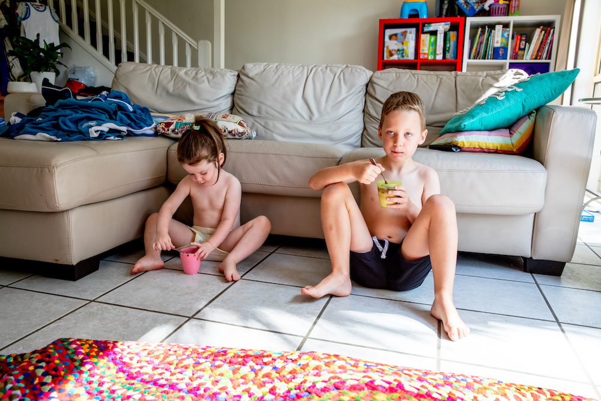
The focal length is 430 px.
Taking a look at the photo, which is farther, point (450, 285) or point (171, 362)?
point (450, 285)

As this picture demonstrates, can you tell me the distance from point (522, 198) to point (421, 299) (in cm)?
55

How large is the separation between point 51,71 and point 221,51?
170cm

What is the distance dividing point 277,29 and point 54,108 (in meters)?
3.27

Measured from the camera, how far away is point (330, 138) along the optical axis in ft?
7.60

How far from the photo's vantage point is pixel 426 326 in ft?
4.04

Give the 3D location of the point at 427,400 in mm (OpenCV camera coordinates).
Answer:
(225, 355, 764)

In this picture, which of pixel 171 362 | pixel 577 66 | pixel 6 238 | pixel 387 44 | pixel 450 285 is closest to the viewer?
pixel 171 362

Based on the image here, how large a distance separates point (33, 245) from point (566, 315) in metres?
1.75

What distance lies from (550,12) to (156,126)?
3845 mm

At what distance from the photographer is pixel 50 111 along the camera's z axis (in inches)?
73.6

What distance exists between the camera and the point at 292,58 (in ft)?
15.4

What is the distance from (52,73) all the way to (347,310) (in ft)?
13.1

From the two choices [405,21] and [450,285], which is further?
[405,21]

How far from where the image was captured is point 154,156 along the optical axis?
186cm

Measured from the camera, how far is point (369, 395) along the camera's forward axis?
30.2 inches

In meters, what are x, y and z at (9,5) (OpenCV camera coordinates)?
(-2.66, -1.78, 3.93)

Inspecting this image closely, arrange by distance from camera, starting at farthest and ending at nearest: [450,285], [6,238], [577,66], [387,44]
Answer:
[387,44] → [577,66] → [6,238] → [450,285]

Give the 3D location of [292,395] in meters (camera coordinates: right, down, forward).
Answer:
(-0.01, 0.36, 0.79)

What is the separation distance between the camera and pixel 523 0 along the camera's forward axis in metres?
4.04

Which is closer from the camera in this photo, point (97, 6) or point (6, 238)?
point (6, 238)

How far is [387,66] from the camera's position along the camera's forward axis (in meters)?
4.33

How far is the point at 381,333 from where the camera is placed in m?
1.18
